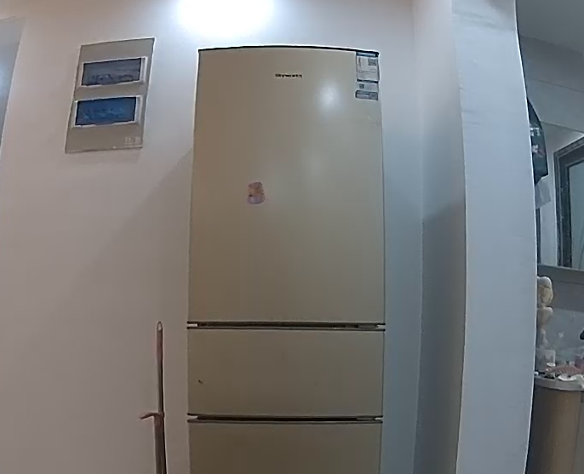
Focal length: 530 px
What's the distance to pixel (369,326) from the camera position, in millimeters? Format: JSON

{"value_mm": 1338}

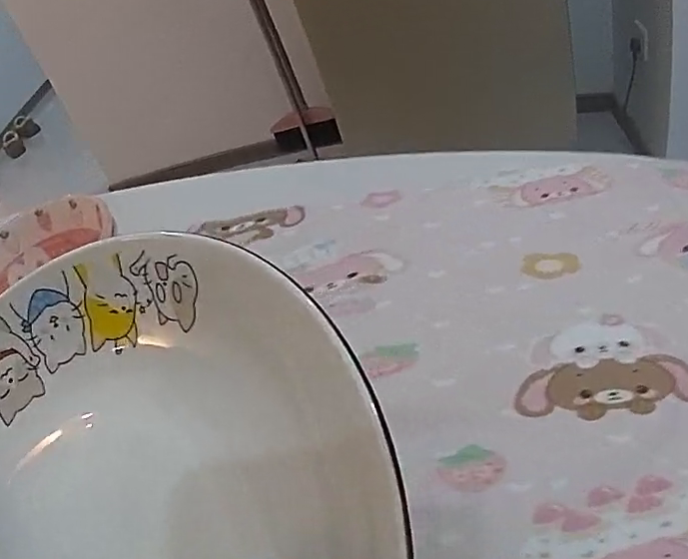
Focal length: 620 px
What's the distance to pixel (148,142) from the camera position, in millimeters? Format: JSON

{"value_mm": 1925}

